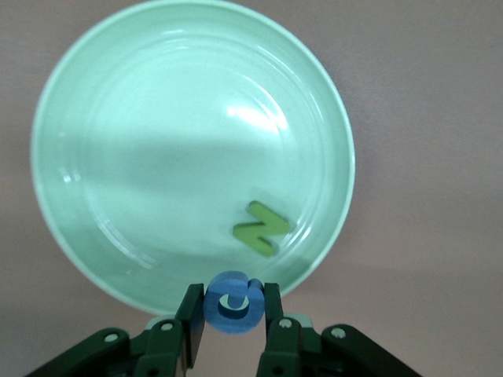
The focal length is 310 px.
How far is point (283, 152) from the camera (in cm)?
20.5
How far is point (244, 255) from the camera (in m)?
0.214
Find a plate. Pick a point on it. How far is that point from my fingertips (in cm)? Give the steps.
Where the fingertips would meet: at (233, 300), depth ≈ 16.4 cm
Plate: at (158, 126), depth ≈ 20.3 cm
Forward = object depth − fingertip depth = 20.3 − 16.4 = 3.9 cm
Right of the fingertips ≈ -5.3 cm
Down from the fingertips ≈ -10.2 cm
Straight-line distance = √(forward² + right² + down²) = √(3.9² + (-5.3)² + (-10.2)²) = 12.1 cm
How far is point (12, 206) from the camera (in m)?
0.216
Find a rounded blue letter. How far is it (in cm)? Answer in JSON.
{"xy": [229, 309], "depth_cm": 15.1}
